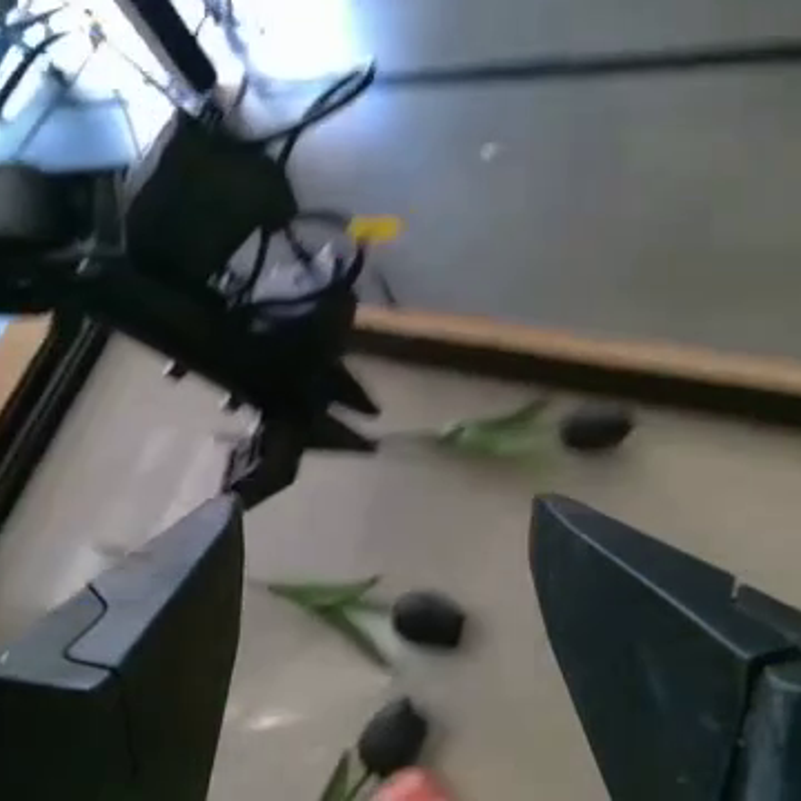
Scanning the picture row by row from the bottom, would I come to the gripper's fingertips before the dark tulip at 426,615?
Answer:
no
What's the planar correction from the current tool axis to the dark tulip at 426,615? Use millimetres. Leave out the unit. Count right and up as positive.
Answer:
+45, -224
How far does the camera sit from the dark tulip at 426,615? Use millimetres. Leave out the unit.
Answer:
444
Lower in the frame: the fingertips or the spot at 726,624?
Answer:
the spot at 726,624
